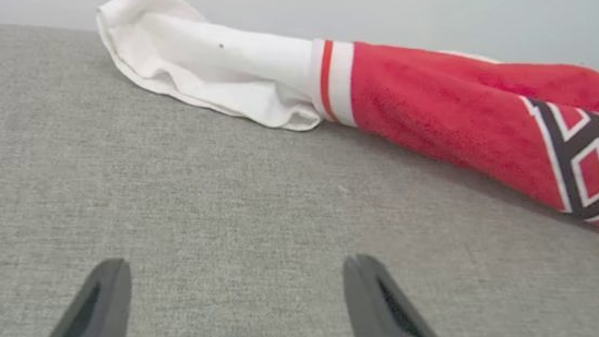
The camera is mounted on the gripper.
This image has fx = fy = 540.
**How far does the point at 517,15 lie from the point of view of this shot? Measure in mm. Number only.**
582

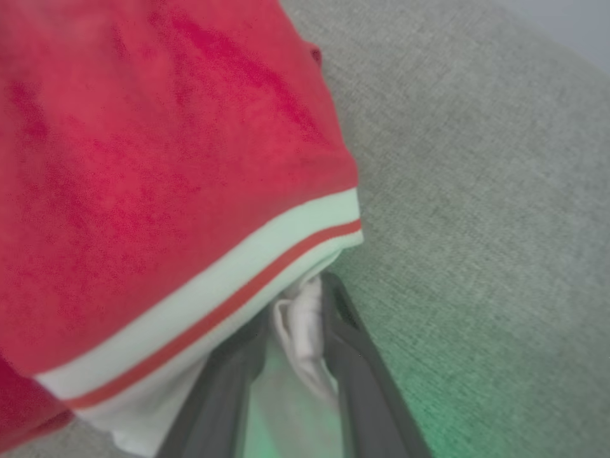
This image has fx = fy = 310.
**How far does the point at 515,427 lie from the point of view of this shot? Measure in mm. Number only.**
106

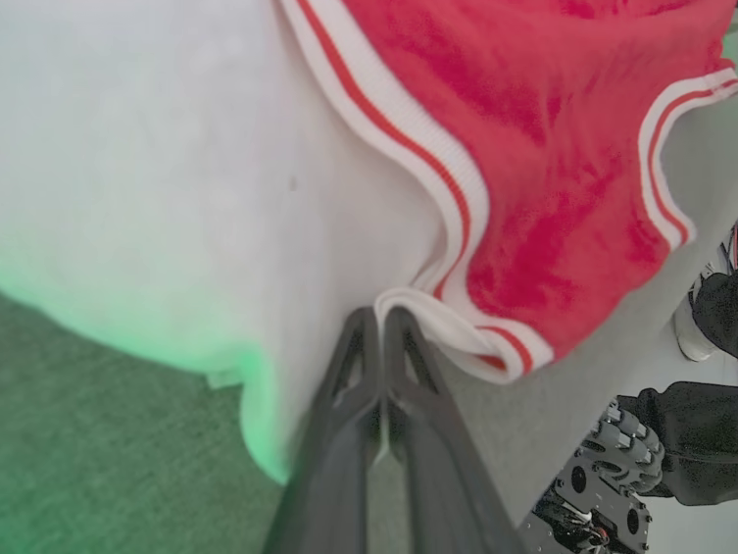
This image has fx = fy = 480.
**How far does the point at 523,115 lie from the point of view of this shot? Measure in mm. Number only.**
150

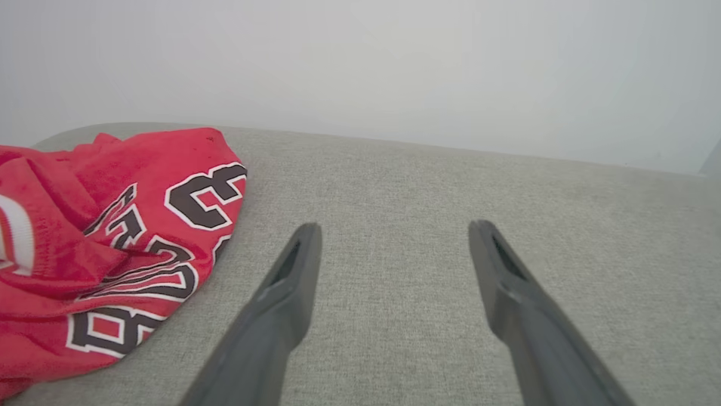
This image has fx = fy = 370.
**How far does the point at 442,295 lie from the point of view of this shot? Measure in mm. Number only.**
250

